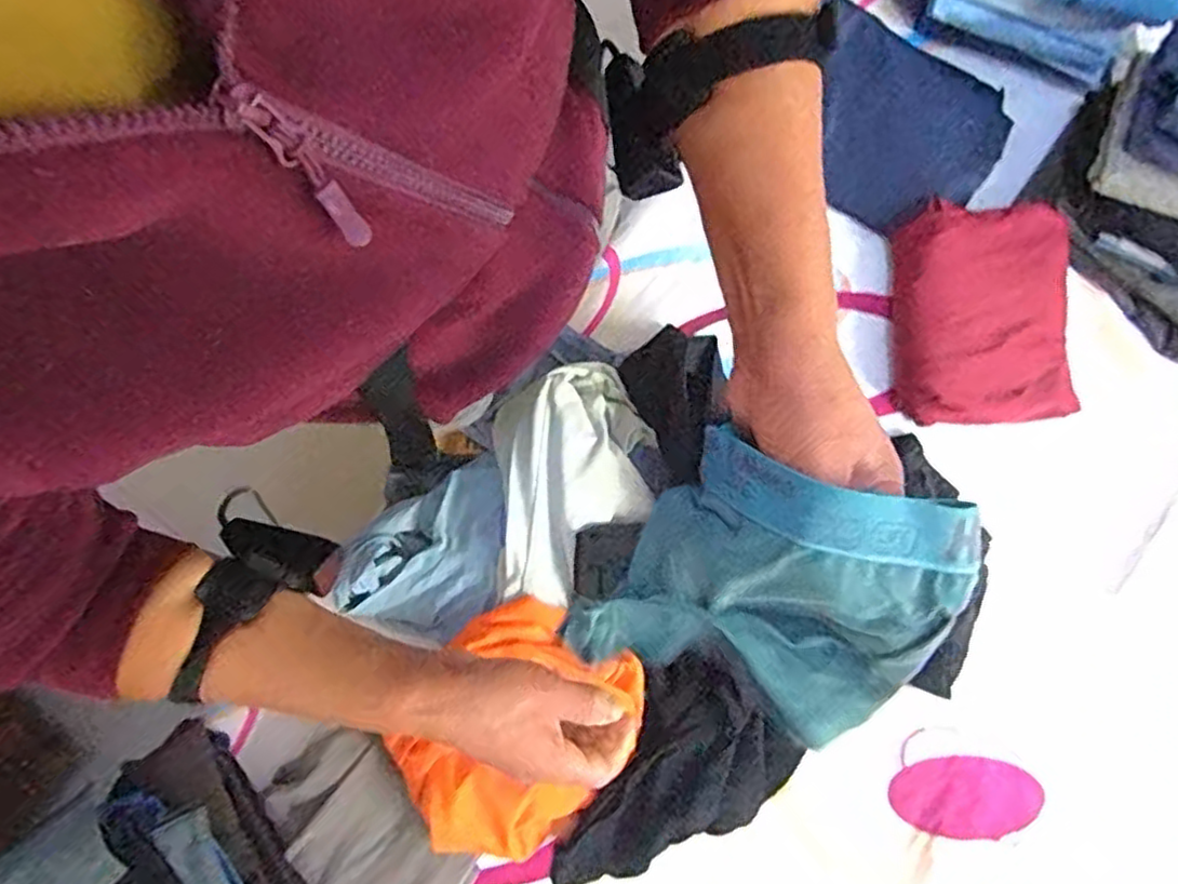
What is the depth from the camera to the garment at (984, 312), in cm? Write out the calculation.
Opposite edges: (987, 209), (987, 425)
Physical size parallel to the image plane: about 23.5 cm
Size in pixels = 425 - 209 = 216 px
Focal length: about 730 px
Distance from the camera = focal length * physical size / size in pixels = 730 * 23.5 / 216 = 79.4 cm
